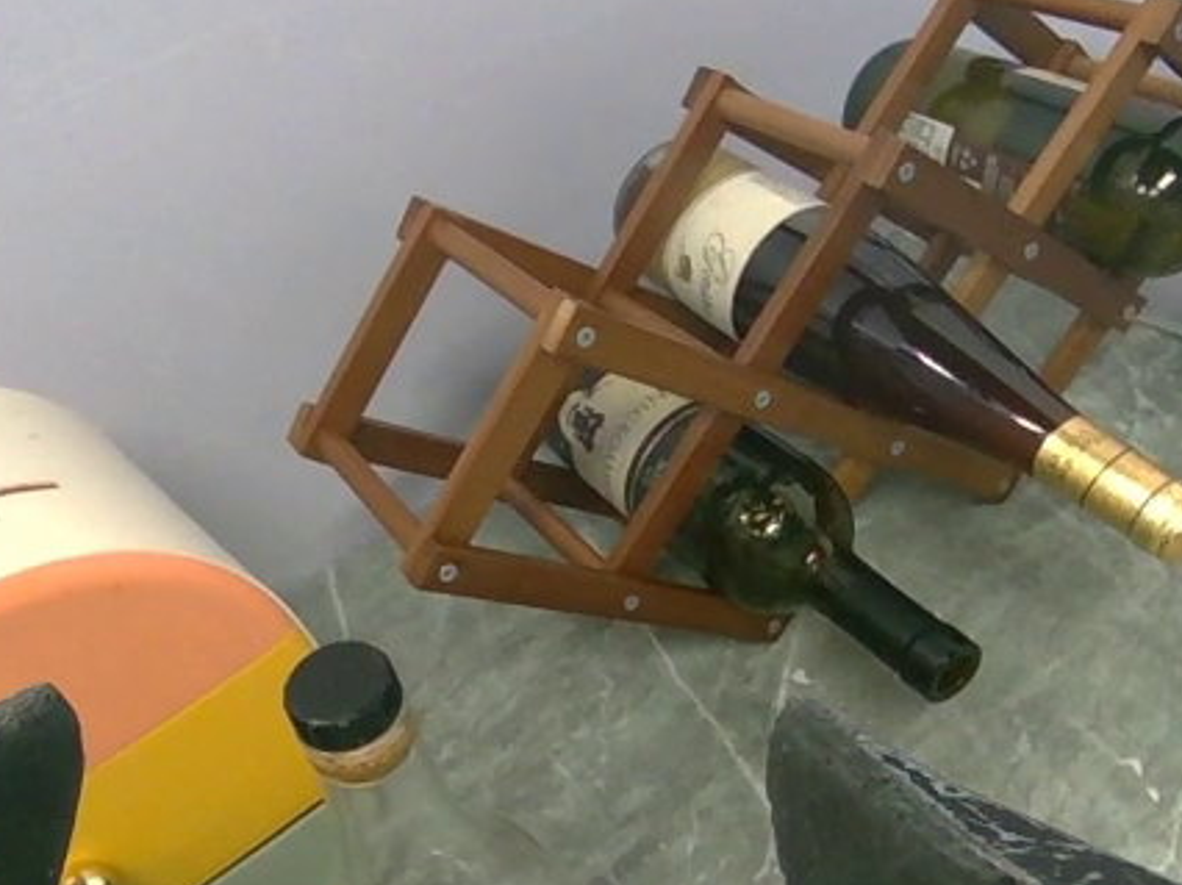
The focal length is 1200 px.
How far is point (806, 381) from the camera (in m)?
0.544
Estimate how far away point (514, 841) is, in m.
0.358
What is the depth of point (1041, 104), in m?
0.578
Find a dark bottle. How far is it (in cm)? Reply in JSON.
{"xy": [761, 539], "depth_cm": 52.6}
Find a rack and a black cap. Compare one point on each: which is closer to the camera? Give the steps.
Rack: at (606, 323), depth ≈ 43.5 cm
Black cap: at (345, 697), depth ≈ 29.0 cm
Comparison: 29.0 < 43.5
Answer: black cap
